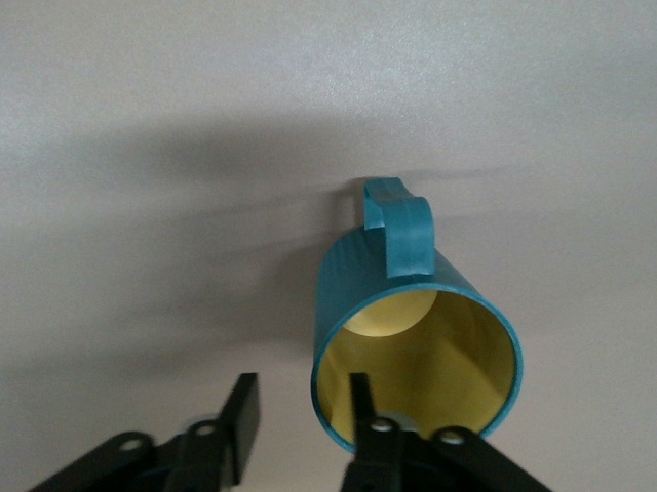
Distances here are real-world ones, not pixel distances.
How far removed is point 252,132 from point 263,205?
4.0cm

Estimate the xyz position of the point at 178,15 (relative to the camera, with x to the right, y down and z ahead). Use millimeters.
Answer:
(-74, -113, 191)

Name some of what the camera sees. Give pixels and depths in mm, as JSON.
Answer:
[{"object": "wall", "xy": [355, 277], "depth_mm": 168}]

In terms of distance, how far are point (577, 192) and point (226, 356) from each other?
23.5 centimetres

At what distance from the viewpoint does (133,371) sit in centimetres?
25.7

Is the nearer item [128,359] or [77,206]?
[77,206]

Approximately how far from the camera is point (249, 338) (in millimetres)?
252

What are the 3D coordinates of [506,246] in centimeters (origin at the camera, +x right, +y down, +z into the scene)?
(10.5, -0.1, 23.6)

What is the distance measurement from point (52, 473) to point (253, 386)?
0.243 meters

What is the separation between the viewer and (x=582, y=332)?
258 mm

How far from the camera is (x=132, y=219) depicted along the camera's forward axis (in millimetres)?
224

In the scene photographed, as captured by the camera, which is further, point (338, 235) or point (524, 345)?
point (524, 345)

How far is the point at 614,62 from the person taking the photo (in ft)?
0.669

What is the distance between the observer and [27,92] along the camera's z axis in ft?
0.657

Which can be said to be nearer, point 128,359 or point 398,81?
point 398,81

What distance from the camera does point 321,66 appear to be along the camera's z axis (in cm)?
20.0

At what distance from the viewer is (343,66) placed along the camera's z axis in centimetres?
20.1

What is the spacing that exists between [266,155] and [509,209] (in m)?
0.142
